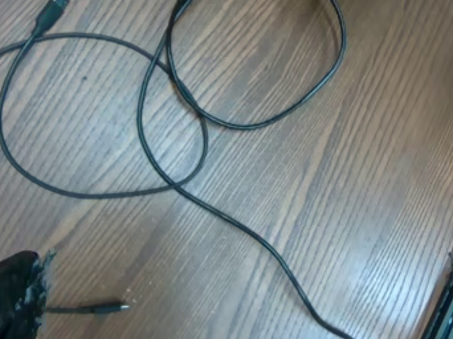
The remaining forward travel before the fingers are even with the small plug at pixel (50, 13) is 0.338 m.
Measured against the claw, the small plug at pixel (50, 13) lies left.
